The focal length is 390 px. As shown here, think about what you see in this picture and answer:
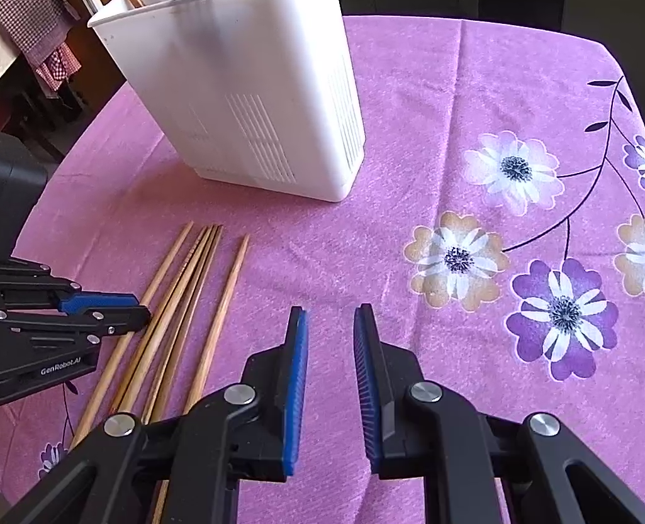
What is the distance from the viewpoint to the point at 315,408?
0.655ft

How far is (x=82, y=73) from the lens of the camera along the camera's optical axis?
113.8 centimetres

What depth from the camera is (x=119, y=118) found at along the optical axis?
0.390 meters

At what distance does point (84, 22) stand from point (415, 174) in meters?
1.316

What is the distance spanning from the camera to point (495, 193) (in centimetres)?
23.6

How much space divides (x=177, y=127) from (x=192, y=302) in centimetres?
11.9

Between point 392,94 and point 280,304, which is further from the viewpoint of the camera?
point 392,94

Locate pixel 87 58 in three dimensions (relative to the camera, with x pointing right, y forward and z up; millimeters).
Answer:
(-859, 1072, 713)

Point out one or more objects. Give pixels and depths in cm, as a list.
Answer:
- holder (253, 77): 17.1 cm

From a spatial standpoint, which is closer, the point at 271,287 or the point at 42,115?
the point at 271,287

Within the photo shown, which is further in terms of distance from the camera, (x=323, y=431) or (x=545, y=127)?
(x=545, y=127)

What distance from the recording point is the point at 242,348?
22.6 cm

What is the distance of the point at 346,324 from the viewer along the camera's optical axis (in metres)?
0.219

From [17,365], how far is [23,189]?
74 mm

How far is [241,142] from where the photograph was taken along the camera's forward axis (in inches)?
8.97

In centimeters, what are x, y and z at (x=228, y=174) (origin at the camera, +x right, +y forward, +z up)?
(-7.0, 27.8, 6.4)

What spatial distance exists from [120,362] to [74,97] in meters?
2.290

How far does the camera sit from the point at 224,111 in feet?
0.671
